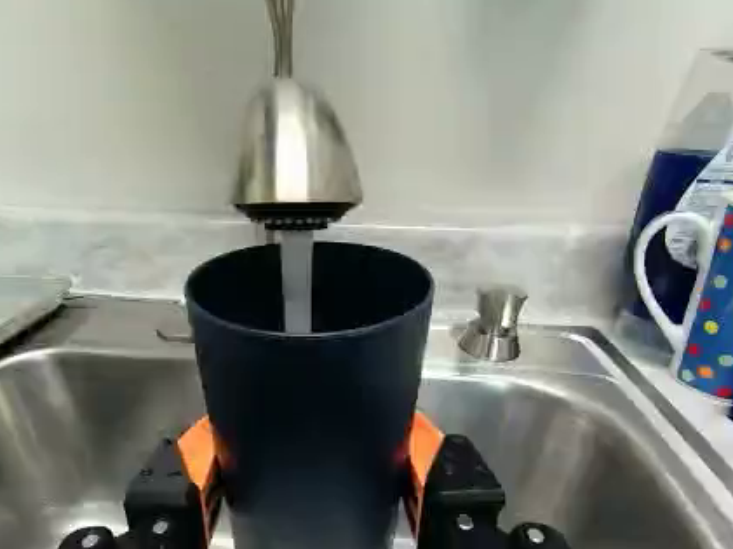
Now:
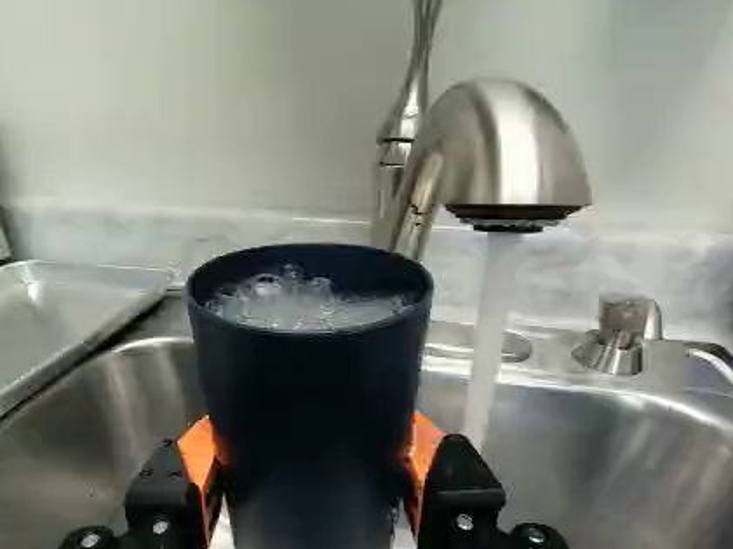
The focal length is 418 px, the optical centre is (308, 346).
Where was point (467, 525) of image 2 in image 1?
on the gripper
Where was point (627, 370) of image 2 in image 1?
[505, 357]
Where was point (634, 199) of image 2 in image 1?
[511, 193]
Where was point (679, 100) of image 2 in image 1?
[543, 97]
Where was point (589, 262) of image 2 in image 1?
[473, 255]
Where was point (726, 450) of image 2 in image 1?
[591, 429]
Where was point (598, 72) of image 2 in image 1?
[466, 72]
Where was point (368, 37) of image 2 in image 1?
[247, 37]
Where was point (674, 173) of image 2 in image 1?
[544, 167]
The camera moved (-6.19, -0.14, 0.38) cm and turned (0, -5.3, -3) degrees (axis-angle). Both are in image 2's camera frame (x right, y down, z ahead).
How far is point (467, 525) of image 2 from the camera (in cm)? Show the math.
In image 1: it moves with the camera, so can't triangulate
Depth by eye ≈ 12.2 cm
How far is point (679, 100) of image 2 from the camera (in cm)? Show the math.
In image 1: (543, 97)
Lens distortion: too large to triangulate
Depth by eye ≈ 35.5 cm
